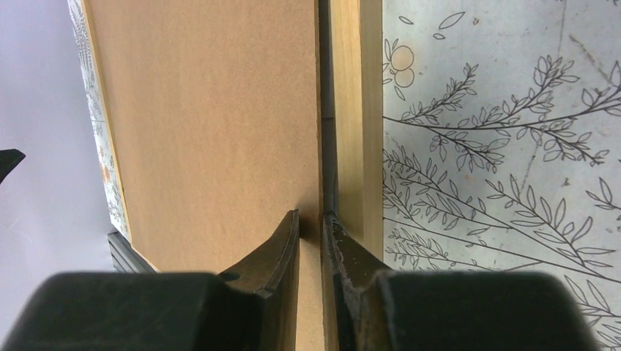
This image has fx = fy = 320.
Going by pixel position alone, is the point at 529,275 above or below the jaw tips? The point at 529,275 appears below the jaw tips in the picture.
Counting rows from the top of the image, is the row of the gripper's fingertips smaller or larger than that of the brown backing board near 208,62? The row number is larger for the gripper's fingertips.
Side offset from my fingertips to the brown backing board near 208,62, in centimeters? Around 6.8 cm left.
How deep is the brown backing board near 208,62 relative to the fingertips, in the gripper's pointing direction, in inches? 4.2 in more.
